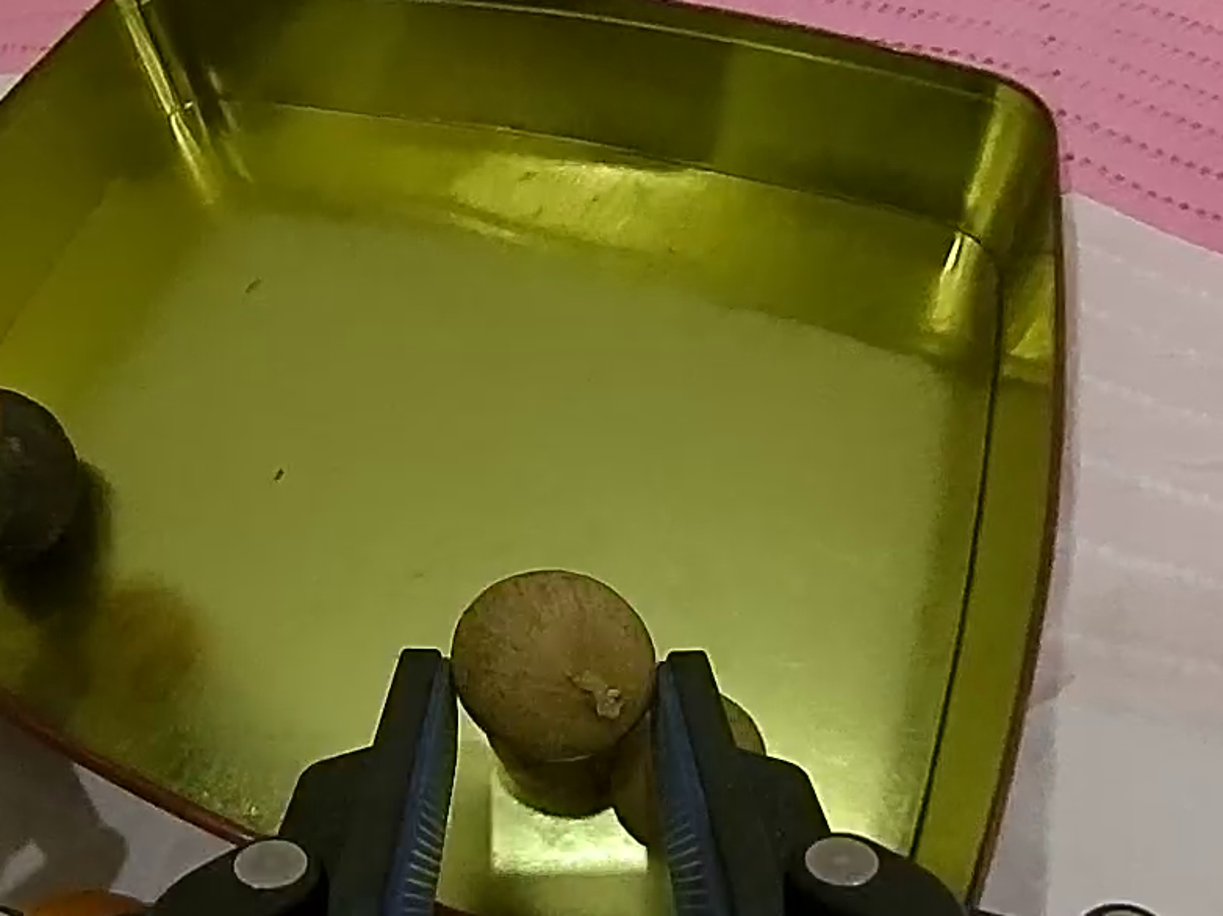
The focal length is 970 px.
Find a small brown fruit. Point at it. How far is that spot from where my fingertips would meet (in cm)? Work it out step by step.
Where the fingertips would meet: pixel (556, 698), depth ≈ 12.9 cm
Small brown fruit: pixel (551, 658), depth ≈ 11.2 cm
Forward = object depth − fingertip depth = 11.2 − 12.9 = -1.7 cm
Right of the fingertips ≈ -0.1 cm
Down from the fingertips ≈ -1.0 cm
Straight-line distance = √(forward² + right² + down²) = √((-1.7)² + (-0.1)² + (-1.0)²) = 2.0 cm
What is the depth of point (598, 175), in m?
0.234
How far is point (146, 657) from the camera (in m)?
0.179
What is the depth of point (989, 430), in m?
0.188
